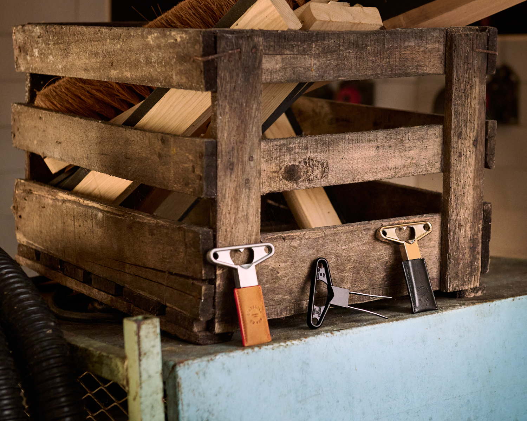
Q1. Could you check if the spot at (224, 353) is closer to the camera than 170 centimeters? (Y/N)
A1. Y

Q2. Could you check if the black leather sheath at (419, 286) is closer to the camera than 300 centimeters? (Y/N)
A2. Y

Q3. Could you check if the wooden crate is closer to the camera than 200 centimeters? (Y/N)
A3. Y

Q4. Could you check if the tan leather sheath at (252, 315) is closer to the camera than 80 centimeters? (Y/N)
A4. N

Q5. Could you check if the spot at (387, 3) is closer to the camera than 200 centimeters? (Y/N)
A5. Y

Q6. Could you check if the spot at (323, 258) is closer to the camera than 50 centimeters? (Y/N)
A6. N

